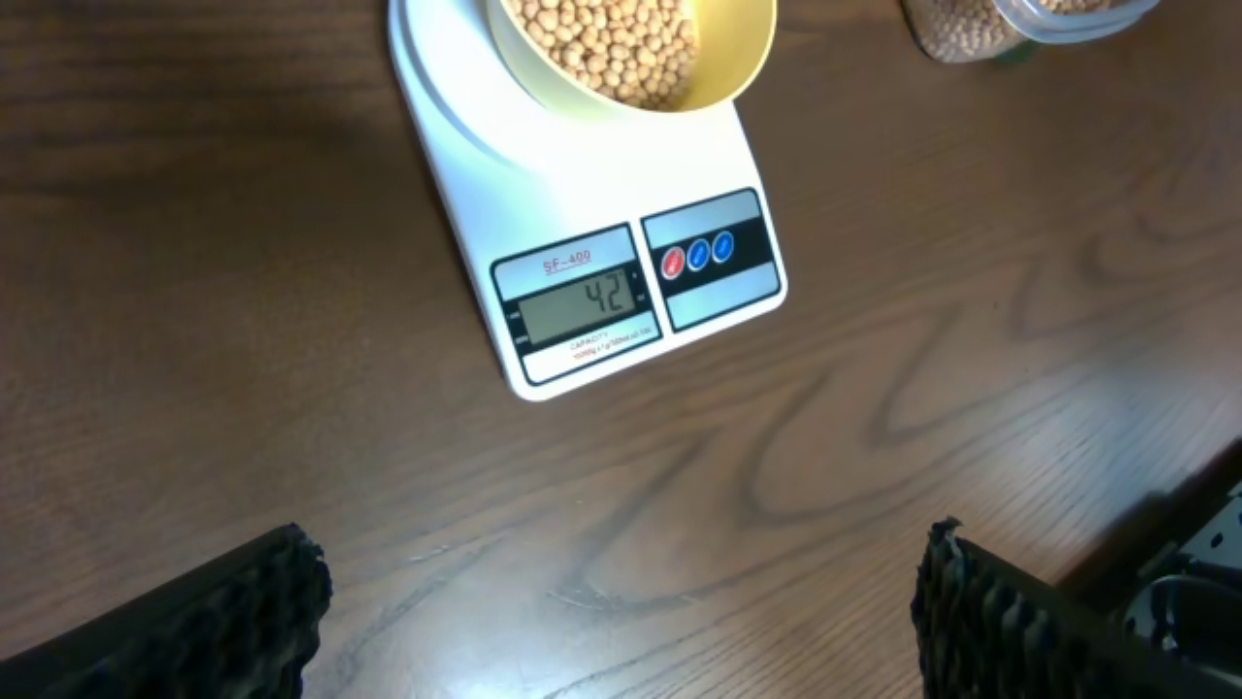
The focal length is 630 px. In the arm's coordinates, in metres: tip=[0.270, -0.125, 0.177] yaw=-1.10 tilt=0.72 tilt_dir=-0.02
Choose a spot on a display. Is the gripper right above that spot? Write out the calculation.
Display: pixel (592, 299)
Spot straight below the gripper: (454, 494)
Error right in the picture ≈ 0.053 m
Error up in the picture ≈ 0.084 m
Picture right, in the arm's axes = (cos(yaw), sin(yaw)) = (cos(-1.10), sin(-1.10)) = (0.454, -0.891)
Picture up, in the arm's axes = (-sin(yaw), cos(yaw)) = (0.891, 0.454)
Move = error right · picture right + error up · picture up = 0.053 · (0.454, -0.891) + 0.084 · (0.891, 0.454) = (0.099, -0.009) m
Goal = tip + move = (0.270, -0.125) + (0.099, -0.009) = (0.369, -0.134) m
Distance to move = √(0.099² + (-0.009)²) = 0.099 m
Lined up (within 0.02 m)? 0.099 ≥ 0.02, so no
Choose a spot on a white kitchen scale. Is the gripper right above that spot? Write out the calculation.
White kitchen scale: pixel (610, 216)
Spot straight below the gripper: (454, 494)
Error right in the picture ≈ 0.058 m
Error up in the picture ≈ 0.122 m
Picture right, in the arm's axes = (cos(yaw), sin(yaw)) = (cos(-1.10), sin(-1.10)) = (0.454, -0.891)
Picture up, in the arm's axes = (-sin(yaw), cos(yaw)) = (0.891, 0.454)
Move = error right · picture right + error up · picture up = 0.058 · (0.454, -0.891) + 0.122 · (0.891, 0.454) = (0.135, 0.004) m
Goal = tip + move = (0.270, -0.125) + (0.135, 0.004) = (0.405, -0.121) m
Distance to move = √(0.135² + 0.004²) = 0.135 m
Lined up (within 0.02 m)? 0.135 ≥ 0.02, so no
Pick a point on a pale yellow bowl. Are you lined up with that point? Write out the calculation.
Pale yellow bowl: pixel (726, 78)
Spot straight below the gripper: (454, 494)
Error right in the picture ≈ 0.089 m
Error up in the picture ≈ 0.169 m
Picture right, in the arm's axes = (cos(yaw), sin(yaw)) = (cos(-1.10), sin(-1.10)) = (0.454, -0.891)
Picture up, in the arm's axes = (-sin(yaw), cos(yaw)) = (0.891, 0.454)
Move = error right · picture right + error up · picture up = 0.089 · (0.454, -0.891) + 0.169 · (0.891, 0.454) = (0.191, -0.003) m
Goal = tip + move = (0.270, -0.125) + (0.191, -0.003) = (0.461, -0.128) m
Distance to move = √(0.191² + (-0.003)²) = 0.191 m
Lined up (within 0.02 m)? 0.191 ≥ 0.02, so no
